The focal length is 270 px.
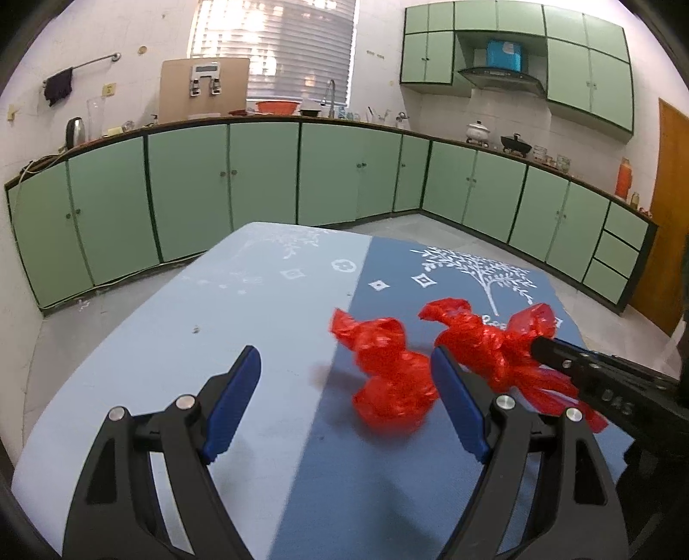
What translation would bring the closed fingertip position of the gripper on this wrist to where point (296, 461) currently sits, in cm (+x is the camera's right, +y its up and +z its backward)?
(-3.1, -7.4, -0.3)

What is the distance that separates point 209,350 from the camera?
8.02 inches

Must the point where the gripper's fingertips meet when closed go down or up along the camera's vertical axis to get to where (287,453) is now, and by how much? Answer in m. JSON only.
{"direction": "down", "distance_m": 0.071}

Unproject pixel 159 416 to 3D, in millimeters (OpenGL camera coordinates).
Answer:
(-62, -44, -63)

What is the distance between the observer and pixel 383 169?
75.90 inches

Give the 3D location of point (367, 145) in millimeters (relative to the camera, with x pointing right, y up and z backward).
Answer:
(144, 975, -1712)

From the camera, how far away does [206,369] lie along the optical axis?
0.185m

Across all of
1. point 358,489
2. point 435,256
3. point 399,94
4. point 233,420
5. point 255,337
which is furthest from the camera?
point 399,94

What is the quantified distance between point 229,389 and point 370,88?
277.3 cm

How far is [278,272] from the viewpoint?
32.2cm

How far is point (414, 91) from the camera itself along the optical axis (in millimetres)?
2389

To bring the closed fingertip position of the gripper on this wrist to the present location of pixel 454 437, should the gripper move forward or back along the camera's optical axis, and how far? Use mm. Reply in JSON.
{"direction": "forward", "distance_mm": 21}

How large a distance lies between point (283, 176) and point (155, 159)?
760 millimetres

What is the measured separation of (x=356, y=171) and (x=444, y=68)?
1538 millimetres

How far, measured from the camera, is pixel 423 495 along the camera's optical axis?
0.115 metres

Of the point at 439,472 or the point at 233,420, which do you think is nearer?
the point at 233,420

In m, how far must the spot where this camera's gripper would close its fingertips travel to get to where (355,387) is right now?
0.073

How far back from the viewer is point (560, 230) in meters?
1.502

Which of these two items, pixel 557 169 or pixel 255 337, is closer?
pixel 255 337

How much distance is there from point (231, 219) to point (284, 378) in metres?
1.385

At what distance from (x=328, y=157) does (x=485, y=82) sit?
6.065 feet

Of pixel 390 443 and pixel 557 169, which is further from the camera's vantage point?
pixel 557 169

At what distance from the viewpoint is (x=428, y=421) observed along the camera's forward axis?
6.42 inches

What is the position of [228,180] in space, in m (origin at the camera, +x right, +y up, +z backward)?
(-0.633, 0.546, -1.240)

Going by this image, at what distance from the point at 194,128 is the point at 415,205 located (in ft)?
6.647

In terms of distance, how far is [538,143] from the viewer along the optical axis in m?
1.754

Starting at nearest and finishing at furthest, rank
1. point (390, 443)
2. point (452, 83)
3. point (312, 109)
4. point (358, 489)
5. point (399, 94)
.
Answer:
point (358, 489)
point (390, 443)
point (312, 109)
point (452, 83)
point (399, 94)
